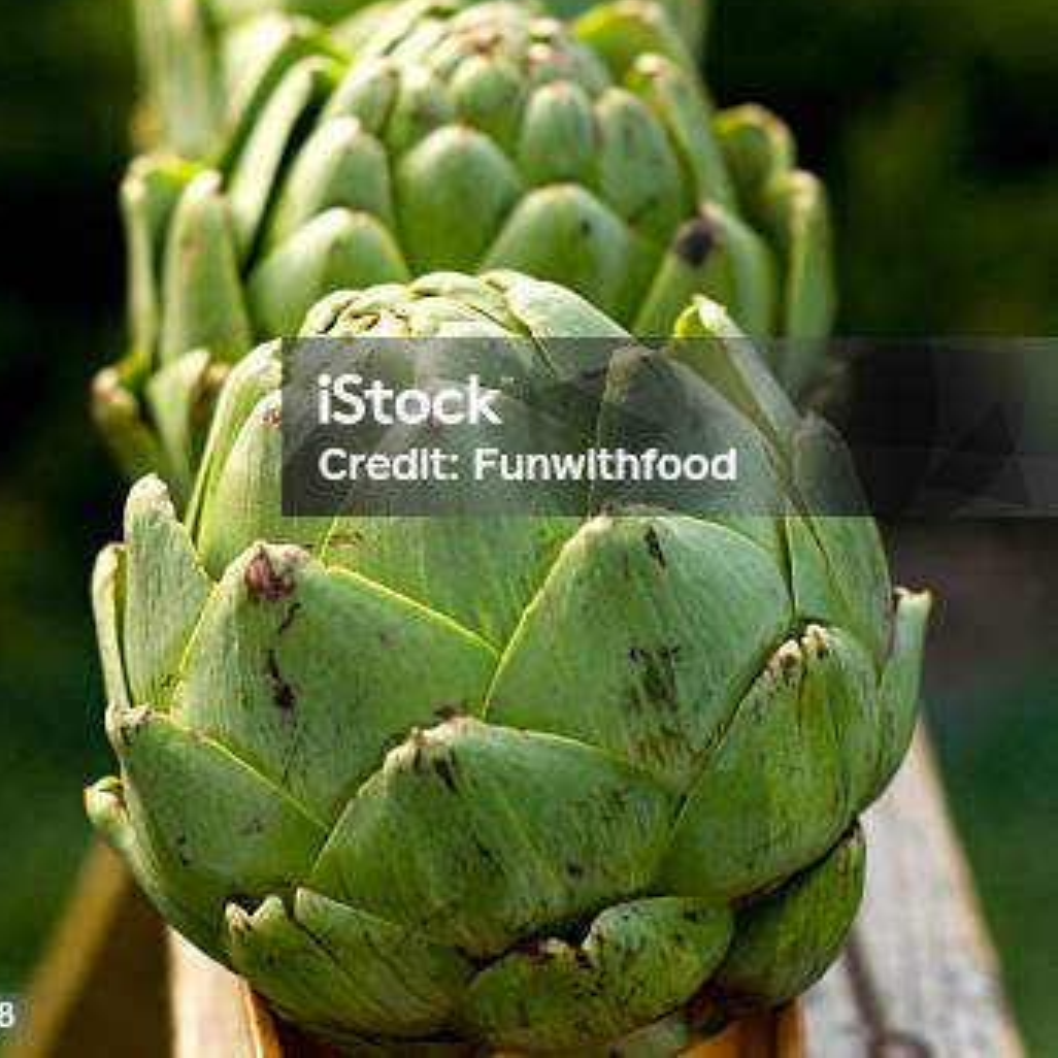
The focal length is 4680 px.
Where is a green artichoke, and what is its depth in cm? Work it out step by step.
Location: (450, 193)
Edge pixels: (128, 236), (790, 143)
Size in the image = sqrt((790 - 128)**2 + (236 - 143)**2) = 669 px
True size ~ 10.5 cm
Distance = focal length * true size / size in the image = 4680 * 10.5 / 669 = 73.5 cm
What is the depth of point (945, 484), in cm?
72.4
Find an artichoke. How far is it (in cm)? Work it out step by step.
Location: (502, 728)
Edge pixels: (112, 697), (898, 759)
Size in the image = sqrt((898 - 112)**2 + (759 - 697)**2) = 788 px
True size ~ 10.2 cm
Distance = focal length * true size / size in the image = 4680 * 10.2 / 788 = 60.6 cm
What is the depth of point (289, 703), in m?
0.606
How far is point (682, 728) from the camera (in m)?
0.602
